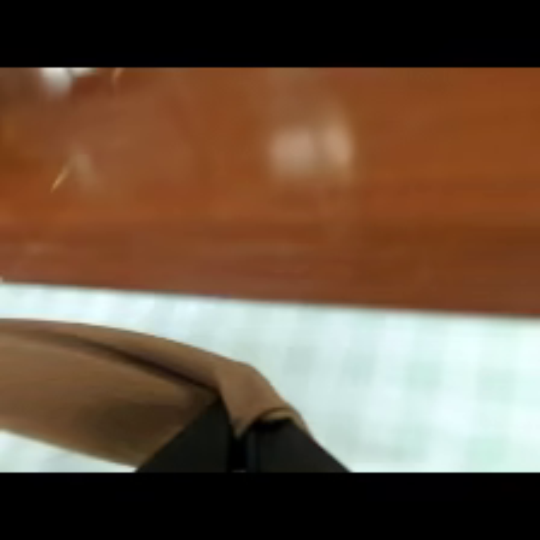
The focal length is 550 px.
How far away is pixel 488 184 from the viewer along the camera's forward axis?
57.9 centimetres

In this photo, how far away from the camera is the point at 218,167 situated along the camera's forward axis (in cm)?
69.9

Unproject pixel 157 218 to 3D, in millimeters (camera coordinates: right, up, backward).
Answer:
(-105, 112, -758)

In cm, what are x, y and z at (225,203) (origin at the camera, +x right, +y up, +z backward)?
(-1.2, 12.4, -70.9)

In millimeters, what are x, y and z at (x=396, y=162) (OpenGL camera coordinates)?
(179, 152, -610)

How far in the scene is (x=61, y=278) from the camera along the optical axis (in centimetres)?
84.9

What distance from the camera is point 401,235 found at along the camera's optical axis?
0.630 m

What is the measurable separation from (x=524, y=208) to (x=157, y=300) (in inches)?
18.42

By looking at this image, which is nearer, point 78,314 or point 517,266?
point 517,266

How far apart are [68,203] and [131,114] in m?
0.173

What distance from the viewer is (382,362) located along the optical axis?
25.55 inches

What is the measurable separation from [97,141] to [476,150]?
481mm

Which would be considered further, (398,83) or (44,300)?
(44,300)

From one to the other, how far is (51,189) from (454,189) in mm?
557

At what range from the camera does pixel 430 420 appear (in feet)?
1.991

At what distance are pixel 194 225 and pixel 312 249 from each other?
6.49 inches

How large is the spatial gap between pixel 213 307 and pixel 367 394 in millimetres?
235

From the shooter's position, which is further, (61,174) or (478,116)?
(61,174)

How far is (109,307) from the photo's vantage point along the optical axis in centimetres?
81.0

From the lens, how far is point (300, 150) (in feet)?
2.130

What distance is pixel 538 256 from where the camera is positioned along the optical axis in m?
0.580
